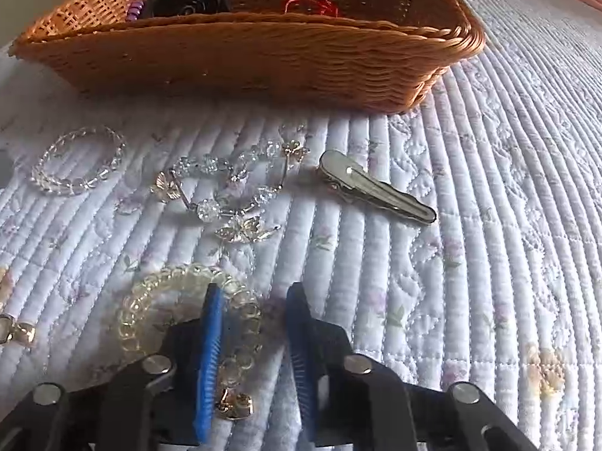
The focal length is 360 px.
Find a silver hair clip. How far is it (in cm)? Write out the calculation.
Pixel: (343, 174)
Opposite edges: (319, 160), (422, 223)
Size in pixels = sqrt((422 - 319)^2 + (223 - 160)^2) = 121 px
Real size: about 5.2 cm
Distance = focal length * real size / size in pixels = 360 * 5.2 / 121 = 15.5 cm
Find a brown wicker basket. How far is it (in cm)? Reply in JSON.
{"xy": [308, 69], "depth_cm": 16.7}
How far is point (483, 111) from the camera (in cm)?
19.4
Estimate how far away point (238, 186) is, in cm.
16.2
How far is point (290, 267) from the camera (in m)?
0.135
